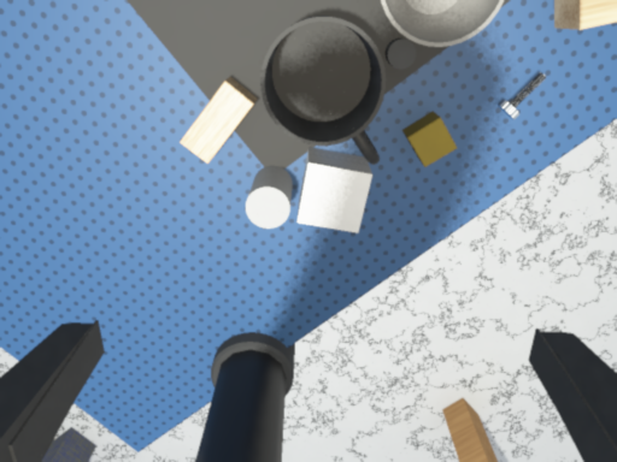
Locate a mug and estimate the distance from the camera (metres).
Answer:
(324,83), 0.437 metres

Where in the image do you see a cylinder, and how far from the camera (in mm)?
(270,197), 416 mm

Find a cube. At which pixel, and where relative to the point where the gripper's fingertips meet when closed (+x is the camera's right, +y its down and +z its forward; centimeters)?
(429, 138), offset (10.1, -10.3, 31.4)

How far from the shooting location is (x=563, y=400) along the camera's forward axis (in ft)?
0.323

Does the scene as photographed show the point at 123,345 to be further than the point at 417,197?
Yes

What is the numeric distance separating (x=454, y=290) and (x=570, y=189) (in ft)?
1.405

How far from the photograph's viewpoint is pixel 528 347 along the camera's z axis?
1.608 metres

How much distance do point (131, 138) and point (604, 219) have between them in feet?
4.573

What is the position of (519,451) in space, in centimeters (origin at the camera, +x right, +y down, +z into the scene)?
(74.7, 78.1, 178.7)

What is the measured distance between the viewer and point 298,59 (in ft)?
1.407

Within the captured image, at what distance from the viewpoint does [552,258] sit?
148.2 cm

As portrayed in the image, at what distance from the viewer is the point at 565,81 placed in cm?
43.9

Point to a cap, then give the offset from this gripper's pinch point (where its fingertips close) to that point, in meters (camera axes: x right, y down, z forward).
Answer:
(400,53), offset (0.074, -0.170, 0.301)

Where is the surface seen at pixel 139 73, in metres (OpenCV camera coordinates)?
(-0.147, -0.136, 0.438)

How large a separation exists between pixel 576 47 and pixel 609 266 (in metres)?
1.279

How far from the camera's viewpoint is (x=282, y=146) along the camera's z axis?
0.463 metres

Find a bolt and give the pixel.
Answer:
(521, 96)

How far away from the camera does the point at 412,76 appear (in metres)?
0.438

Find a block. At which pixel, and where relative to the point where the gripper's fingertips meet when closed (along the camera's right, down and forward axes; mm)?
(334, 190), offset (20, -58, 309)

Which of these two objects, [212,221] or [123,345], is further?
[123,345]

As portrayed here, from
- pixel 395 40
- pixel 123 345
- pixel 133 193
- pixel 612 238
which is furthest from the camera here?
pixel 612 238

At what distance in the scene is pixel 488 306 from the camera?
1.548 m

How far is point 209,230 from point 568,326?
1.441m
